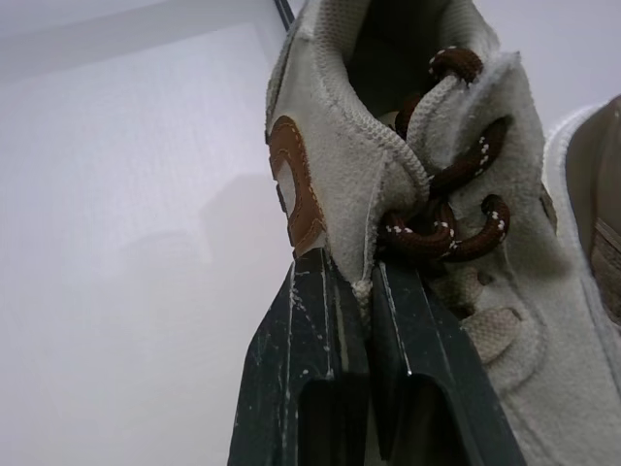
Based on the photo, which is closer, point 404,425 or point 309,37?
point 404,425

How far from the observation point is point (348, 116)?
0.077 m

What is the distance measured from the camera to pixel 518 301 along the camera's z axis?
8.5 cm

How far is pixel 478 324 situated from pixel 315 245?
0.038m

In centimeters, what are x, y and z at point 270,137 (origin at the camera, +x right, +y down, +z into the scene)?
(-1.4, -3.0, 12.4)

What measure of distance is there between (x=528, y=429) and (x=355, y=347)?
4.4cm

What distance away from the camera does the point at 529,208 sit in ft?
0.259

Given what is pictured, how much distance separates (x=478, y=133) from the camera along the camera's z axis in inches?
3.07

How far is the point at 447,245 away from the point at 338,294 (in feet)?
0.077

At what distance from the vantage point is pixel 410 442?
62mm

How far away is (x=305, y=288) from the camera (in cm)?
7.2

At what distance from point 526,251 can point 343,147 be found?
1.81 inches

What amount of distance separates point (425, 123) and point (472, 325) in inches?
1.69

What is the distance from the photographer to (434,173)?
0.261 feet

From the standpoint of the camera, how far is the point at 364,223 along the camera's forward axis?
7.3 centimetres

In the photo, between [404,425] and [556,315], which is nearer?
[404,425]

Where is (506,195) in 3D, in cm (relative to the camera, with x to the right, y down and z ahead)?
(4.0, -0.7, 7.9)

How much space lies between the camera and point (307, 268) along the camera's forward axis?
77mm

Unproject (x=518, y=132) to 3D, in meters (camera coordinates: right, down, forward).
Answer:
(0.041, -0.020, 0.076)

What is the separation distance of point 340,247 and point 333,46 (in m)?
0.051
